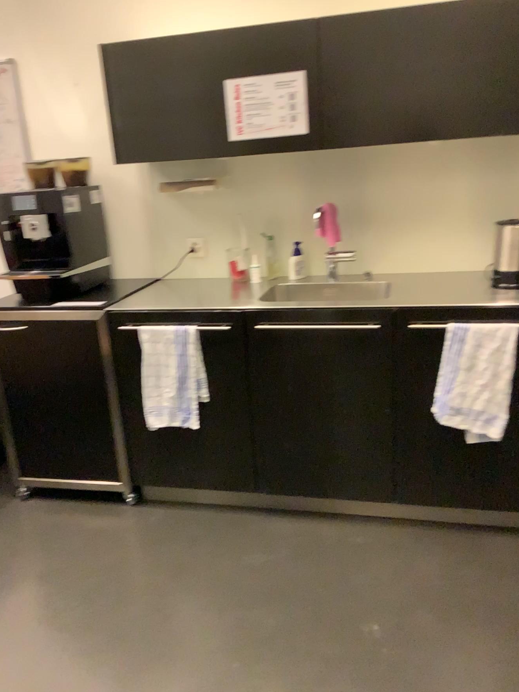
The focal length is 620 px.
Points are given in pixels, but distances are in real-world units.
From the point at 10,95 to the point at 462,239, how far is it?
2166 mm

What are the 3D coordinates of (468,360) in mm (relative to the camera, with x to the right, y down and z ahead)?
(723, 48, 2164)

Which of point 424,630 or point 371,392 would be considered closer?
point 424,630

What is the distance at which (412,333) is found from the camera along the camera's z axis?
7.25ft

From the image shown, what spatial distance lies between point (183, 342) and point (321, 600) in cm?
104

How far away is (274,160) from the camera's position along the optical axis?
2746mm

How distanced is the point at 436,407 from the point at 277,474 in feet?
2.29

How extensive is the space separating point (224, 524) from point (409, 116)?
1722 millimetres

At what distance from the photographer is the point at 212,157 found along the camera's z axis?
101 inches

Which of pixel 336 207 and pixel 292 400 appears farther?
pixel 336 207

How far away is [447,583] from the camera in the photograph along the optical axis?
2121 mm

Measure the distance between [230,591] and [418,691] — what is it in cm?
70

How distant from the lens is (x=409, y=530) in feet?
8.01

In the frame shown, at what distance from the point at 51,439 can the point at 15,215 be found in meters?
0.98

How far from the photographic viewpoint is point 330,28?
2.21 meters

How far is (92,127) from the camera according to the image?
288cm

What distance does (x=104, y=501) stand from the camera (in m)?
2.76

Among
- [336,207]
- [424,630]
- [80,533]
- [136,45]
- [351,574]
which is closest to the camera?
[424,630]

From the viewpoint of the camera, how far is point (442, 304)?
2675 mm

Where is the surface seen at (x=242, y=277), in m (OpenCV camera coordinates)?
(-0.08, -0.31, 2.86)

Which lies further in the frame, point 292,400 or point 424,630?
point 292,400

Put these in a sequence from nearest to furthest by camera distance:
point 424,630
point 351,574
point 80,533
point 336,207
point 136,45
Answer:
point 424,630 → point 351,574 → point 136,45 → point 80,533 → point 336,207

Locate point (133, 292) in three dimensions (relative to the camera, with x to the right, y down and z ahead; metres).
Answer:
(-0.62, -0.26, 3.06)
